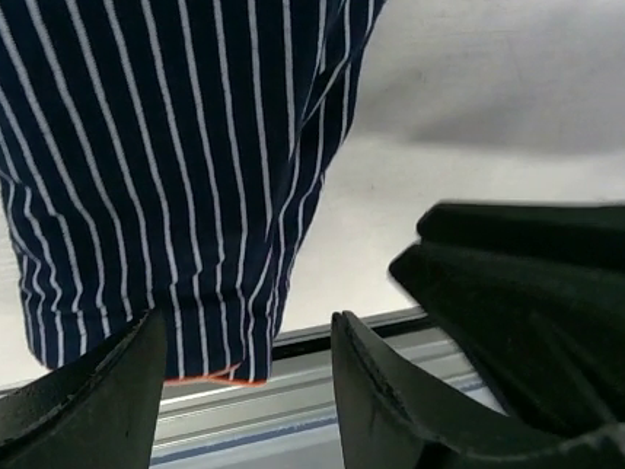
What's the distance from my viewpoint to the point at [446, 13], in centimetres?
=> 15.7 centimetres
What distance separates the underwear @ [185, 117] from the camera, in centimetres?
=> 12.8 centimetres
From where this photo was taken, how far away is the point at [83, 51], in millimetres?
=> 112 millimetres
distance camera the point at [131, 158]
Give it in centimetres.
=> 13.2 centimetres
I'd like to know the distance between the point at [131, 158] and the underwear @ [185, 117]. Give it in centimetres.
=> 1.7 centimetres
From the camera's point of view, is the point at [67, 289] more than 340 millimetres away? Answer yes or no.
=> no
